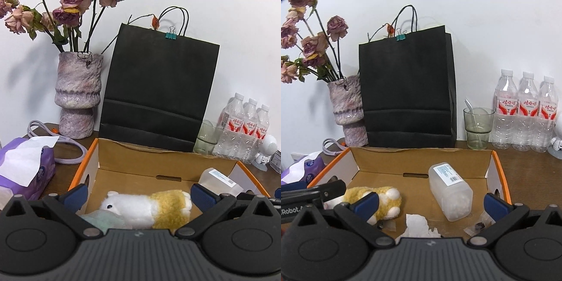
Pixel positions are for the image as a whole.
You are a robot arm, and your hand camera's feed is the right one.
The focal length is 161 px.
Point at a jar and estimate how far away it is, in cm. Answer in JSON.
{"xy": [450, 192], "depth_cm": 22.3}
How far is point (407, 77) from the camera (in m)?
0.349
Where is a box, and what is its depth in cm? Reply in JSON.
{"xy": [423, 156], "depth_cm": 32.5}
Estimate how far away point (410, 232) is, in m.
0.184
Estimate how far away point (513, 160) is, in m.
0.386
